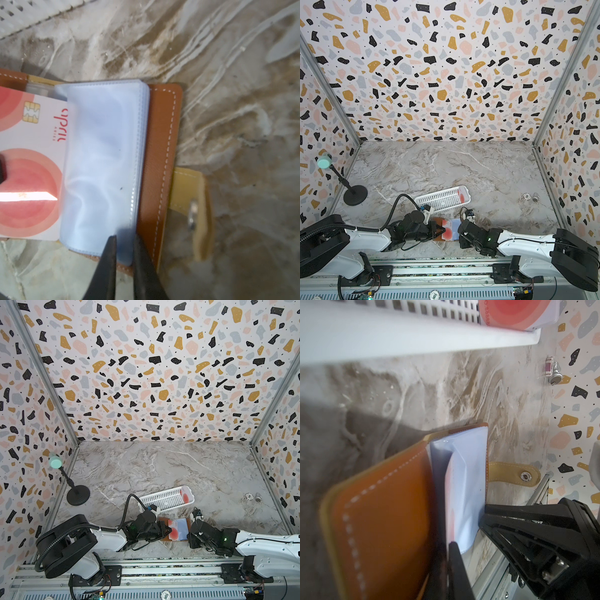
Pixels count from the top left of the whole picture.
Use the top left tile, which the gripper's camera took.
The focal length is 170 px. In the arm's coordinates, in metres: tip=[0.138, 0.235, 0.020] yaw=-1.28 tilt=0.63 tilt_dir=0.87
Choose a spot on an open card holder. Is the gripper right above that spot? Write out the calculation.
Open card holder: pixel (159, 145)
Where the gripper would land: (123, 245)
Offset right in the picture ≈ 0.021 m
Offset up in the picture ≈ 0.052 m
Picture right, in the arm's axes = (cos(yaw), sin(yaw)) = (cos(-1.28), sin(-1.28)) = (0.287, -0.958)
Picture up, in the arm's axes = (-sin(yaw), cos(yaw)) = (0.958, 0.287)
Move = offset right × picture right + offset up × picture up = 0.021 × (0.287, -0.958) + 0.052 × (0.958, 0.287) = (0.056, -0.005) m
Goal = tip + move = (0.138, 0.235) + (0.056, -0.005) = (0.194, 0.230) m
Length of the move = √(0.056² + (-0.005)²) = 0.056 m
Lined up (within 0.02 m)? 0.056 ≥ 0.02, so no
